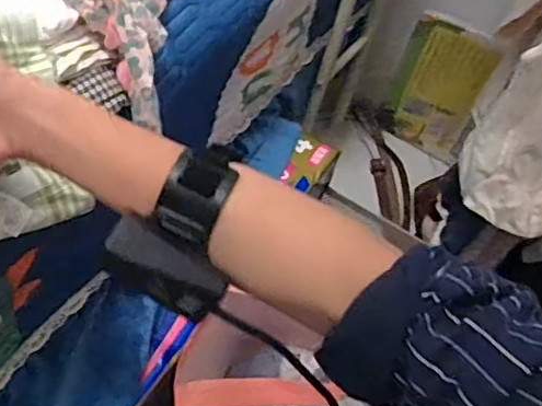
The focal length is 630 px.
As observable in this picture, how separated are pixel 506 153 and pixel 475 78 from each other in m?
0.444

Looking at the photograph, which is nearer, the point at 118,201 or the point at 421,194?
the point at 118,201

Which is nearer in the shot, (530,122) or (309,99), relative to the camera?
(530,122)

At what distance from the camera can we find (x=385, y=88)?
3.825ft

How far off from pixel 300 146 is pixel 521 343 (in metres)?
0.623

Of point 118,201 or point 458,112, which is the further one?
point 458,112

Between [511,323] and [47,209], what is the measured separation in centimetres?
30.7

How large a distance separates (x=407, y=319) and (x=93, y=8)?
0.350m

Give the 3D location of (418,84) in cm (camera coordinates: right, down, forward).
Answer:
(24.8, -20.5, 113.3)

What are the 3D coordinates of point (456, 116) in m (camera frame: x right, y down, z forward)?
(0.308, -0.149, 1.136)

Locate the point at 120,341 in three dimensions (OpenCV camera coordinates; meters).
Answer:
(-0.158, 0.145, 0.646)

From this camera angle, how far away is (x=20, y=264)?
512 mm

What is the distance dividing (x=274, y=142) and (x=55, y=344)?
407mm

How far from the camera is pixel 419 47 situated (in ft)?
3.575

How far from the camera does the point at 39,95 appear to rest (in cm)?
34.0

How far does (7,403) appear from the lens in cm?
62.1

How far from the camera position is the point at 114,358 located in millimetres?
643

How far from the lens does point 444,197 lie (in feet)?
2.955

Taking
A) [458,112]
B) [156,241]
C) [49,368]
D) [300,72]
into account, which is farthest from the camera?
[458,112]

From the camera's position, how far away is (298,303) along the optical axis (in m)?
0.361

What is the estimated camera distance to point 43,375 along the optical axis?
24.79 inches

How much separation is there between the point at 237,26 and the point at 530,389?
51.8 centimetres

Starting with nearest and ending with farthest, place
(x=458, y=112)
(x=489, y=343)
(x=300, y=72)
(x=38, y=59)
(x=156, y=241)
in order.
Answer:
(x=489, y=343)
(x=156, y=241)
(x=38, y=59)
(x=300, y=72)
(x=458, y=112)
